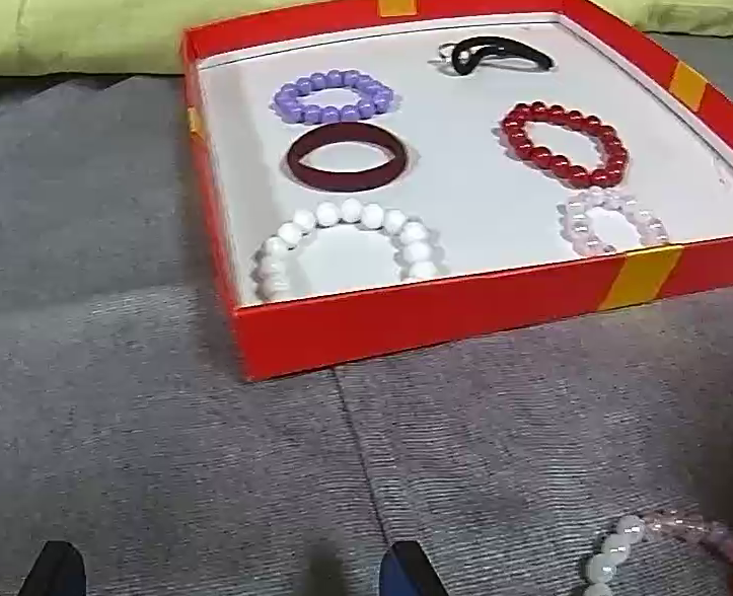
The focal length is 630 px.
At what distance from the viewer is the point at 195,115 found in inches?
10.30

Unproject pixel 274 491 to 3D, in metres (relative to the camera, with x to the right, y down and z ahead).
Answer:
(-0.025, 0.053, 0.163)

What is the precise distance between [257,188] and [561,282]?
5.30 inches

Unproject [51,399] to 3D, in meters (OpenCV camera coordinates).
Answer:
(-0.104, 0.032, 0.186)

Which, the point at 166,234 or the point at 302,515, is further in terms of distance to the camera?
the point at 166,234

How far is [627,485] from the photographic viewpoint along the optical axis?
0.535ft

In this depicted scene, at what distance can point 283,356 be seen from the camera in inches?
7.37

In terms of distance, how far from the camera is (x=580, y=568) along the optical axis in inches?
5.74

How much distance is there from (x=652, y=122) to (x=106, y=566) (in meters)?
0.328

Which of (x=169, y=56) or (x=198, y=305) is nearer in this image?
(x=198, y=305)

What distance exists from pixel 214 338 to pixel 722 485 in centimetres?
17.3

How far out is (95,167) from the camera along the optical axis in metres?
0.292

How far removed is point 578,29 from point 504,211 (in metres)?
0.232

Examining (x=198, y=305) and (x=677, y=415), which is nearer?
(x=677, y=415)

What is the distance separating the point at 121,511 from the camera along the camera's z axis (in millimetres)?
157

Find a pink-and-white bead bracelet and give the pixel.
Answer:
(675,592)

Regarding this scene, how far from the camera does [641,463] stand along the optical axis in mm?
168

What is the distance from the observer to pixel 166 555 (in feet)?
0.483
